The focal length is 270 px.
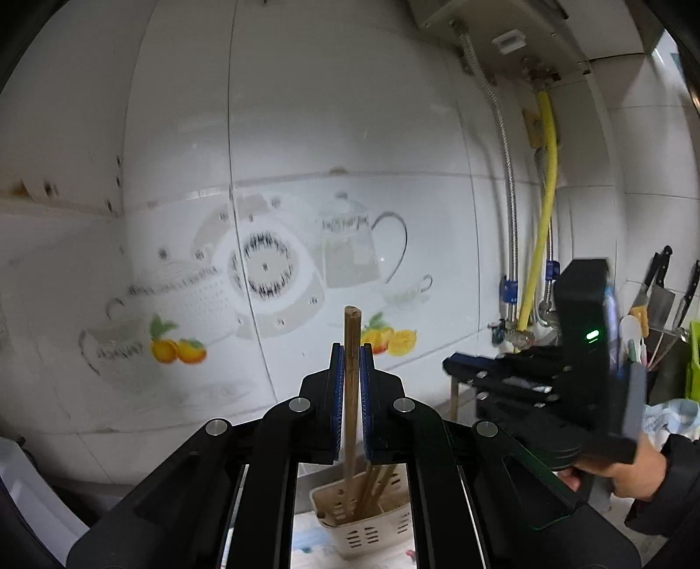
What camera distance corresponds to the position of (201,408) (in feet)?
0.839

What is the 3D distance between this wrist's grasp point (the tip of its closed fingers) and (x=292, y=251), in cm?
17.2

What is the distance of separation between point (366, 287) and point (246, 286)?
13.6 cm

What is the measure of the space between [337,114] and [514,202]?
281 mm

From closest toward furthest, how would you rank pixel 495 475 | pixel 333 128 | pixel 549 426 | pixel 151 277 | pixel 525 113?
pixel 495 475 < pixel 549 426 < pixel 151 277 < pixel 333 128 < pixel 525 113

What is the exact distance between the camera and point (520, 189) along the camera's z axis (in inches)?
16.29

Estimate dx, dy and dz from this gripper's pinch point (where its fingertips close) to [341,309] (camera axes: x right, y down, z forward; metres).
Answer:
(-0.012, -0.005, 0.178)

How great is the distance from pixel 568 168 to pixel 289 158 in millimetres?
595

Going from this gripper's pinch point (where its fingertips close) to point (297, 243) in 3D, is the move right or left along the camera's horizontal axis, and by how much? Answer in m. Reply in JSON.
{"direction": "left", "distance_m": 0.057}

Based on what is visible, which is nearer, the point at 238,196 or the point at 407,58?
the point at 238,196

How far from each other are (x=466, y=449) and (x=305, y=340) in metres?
0.249

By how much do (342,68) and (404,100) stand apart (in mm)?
95

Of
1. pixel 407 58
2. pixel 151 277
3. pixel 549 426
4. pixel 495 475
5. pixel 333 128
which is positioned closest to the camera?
pixel 495 475

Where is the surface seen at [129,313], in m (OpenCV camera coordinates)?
(-0.236, 0.032, 0.211)

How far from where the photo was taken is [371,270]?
316 millimetres

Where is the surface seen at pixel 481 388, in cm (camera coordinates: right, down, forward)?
(9.8, 7.9, 17.7)

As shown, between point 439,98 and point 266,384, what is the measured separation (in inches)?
18.09

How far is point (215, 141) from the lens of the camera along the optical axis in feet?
0.734

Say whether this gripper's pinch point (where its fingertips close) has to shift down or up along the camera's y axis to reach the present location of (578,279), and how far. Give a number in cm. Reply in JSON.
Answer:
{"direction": "up", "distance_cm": 3.7}

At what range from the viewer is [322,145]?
0.270m

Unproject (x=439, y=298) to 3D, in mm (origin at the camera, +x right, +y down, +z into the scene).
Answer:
(123, 22, 365)

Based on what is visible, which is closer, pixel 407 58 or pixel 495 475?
pixel 495 475

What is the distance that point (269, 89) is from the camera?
234 mm

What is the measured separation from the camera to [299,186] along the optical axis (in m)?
0.267

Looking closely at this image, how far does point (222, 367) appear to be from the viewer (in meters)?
0.262

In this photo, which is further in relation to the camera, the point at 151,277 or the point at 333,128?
the point at 333,128

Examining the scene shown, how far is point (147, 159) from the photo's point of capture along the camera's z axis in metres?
0.195
